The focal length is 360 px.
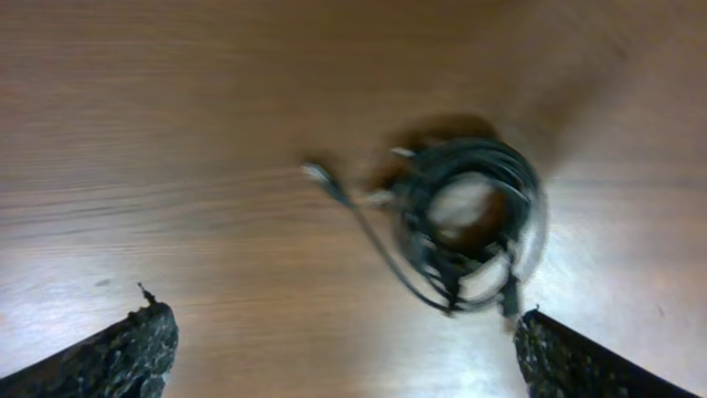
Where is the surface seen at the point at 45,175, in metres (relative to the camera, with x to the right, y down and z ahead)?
(-0.187, -0.015, 0.215)

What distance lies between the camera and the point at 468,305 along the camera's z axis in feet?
0.94

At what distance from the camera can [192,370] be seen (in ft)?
0.94

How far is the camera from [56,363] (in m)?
0.06

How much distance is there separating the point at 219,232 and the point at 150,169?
58mm

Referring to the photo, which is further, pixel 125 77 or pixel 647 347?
pixel 647 347

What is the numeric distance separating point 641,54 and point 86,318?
0.42 metres

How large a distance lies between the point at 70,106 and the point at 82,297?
134 millimetres

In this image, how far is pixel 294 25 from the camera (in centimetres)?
20.1

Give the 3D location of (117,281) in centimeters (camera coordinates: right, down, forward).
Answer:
(-16.5, 5.7, 24.8)

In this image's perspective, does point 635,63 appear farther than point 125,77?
Yes

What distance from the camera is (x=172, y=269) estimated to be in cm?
25.0

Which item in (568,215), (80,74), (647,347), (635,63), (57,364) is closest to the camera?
(57,364)

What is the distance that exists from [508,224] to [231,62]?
21.4 cm

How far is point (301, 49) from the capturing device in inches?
8.11

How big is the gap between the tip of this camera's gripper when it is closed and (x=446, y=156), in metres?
0.16

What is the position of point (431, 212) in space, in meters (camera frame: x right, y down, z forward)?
(0.052, 0.009, 0.242)

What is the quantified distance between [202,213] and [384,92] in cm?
14.2

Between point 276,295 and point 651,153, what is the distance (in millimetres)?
297

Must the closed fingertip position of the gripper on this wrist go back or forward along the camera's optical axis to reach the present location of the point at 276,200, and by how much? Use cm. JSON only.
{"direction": "forward", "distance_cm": 14.4}

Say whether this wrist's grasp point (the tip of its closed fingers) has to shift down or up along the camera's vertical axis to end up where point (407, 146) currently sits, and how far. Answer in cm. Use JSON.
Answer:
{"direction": "up", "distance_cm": 6.9}

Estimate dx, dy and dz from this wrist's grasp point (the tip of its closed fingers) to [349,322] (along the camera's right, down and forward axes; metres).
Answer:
(-0.003, 0.065, 0.192)

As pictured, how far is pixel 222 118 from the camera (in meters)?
0.21

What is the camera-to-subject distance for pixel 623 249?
294 mm

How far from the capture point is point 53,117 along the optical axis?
0.667ft

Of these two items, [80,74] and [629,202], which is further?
[629,202]

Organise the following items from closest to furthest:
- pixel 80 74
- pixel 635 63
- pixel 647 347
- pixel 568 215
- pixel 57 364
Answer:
pixel 57 364 → pixel 80 74 → pixel 635 63 → pixel 568 215 → pixel 647 347
